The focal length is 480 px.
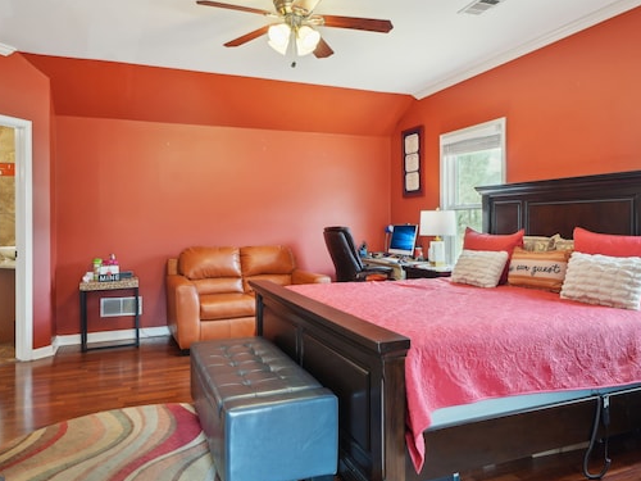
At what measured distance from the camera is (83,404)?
3.29 meters

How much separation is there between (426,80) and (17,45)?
369 cm

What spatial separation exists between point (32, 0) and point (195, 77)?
67.6 inches

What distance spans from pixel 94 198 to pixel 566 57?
14.8ft

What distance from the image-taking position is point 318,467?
2089 mm

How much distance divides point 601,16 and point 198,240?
4.23 metres

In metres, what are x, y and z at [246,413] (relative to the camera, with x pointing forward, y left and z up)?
(1.98, 0.30, -0.70)

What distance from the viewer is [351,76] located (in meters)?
4.83

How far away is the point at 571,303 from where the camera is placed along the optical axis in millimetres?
2642

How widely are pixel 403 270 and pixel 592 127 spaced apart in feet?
6.69

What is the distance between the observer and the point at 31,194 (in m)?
4.32

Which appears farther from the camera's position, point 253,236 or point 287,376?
point 253,236

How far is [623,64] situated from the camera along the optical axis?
3.21m

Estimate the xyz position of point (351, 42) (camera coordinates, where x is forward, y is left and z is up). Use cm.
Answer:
(391, -26, 162)

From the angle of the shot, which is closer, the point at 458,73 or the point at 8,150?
the point at 458,73

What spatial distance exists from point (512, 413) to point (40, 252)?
13.5ft

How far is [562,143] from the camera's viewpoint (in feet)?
12.1

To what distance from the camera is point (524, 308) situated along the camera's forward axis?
2498mm

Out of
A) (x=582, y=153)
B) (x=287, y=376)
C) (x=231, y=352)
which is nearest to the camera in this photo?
(x=287, y=376)

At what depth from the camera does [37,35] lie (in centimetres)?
370

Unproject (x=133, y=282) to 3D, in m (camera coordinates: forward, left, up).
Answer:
(4.77, 1.82, -0.41)

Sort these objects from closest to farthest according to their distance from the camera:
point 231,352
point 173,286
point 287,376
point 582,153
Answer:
point 287,376, point 231,352, point 582,153, point 173,286

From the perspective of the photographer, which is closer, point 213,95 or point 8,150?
point 213,95
